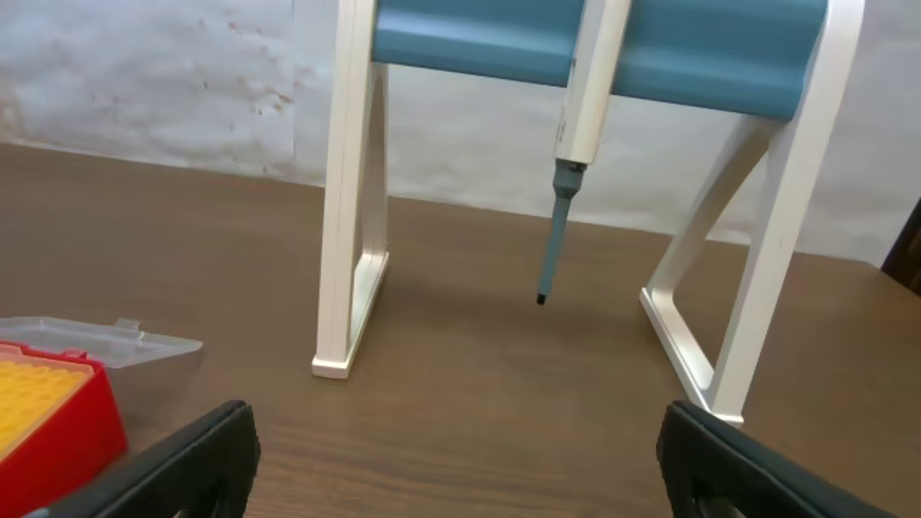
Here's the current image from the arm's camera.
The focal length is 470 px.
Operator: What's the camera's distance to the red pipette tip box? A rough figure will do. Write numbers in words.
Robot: Twenty-one centimetres
